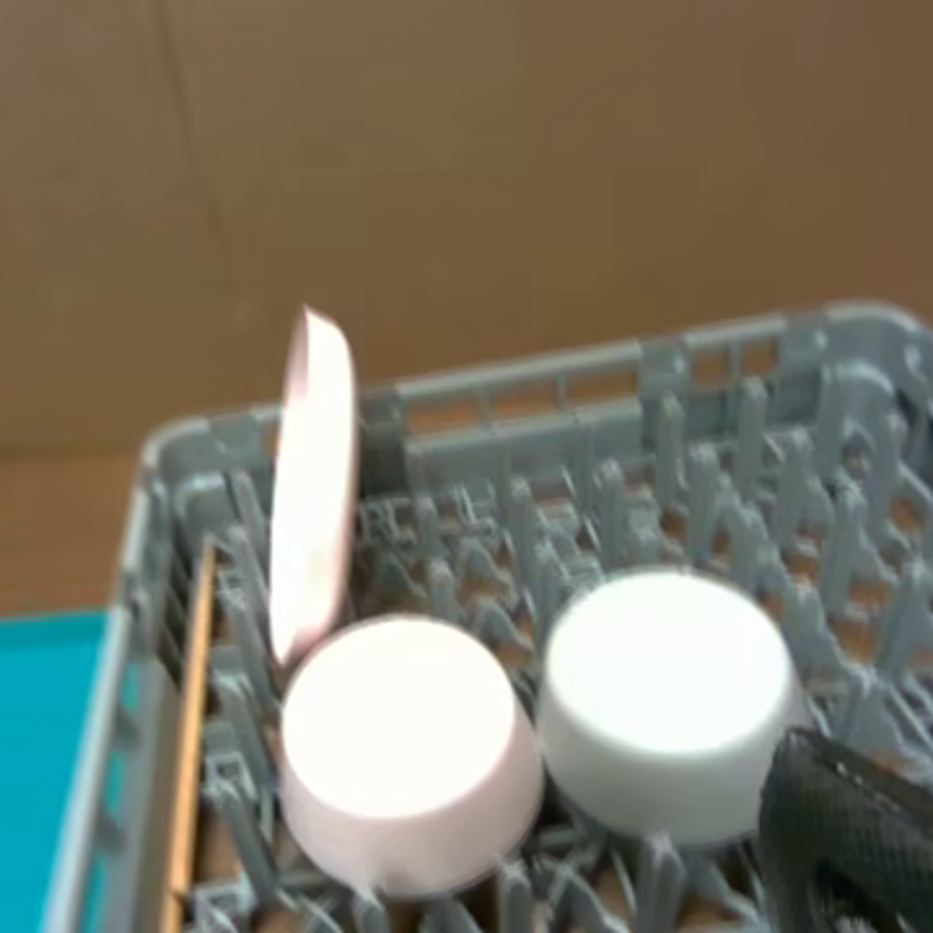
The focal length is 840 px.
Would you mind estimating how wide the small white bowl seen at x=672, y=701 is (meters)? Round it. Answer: Just about 0.09 meters.
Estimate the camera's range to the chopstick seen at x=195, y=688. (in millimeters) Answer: 464 millimeters or so.
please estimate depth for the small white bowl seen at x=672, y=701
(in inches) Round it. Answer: It's 13 inches away.
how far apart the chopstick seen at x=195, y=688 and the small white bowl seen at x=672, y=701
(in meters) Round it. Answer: It comes to 0.25 meters.
